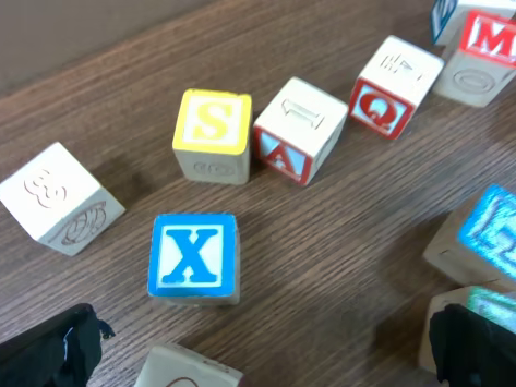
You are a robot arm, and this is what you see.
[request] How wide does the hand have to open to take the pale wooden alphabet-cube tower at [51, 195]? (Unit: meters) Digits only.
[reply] 0.040
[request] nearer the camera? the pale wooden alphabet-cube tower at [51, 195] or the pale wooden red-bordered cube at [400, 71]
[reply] pale wooden alphabet-cube tower
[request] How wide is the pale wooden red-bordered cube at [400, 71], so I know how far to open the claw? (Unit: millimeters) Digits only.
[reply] 29
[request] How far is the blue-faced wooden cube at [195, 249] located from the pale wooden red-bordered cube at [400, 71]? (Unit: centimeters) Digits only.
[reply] 11.7
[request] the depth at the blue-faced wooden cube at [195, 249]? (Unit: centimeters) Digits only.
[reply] 12.6
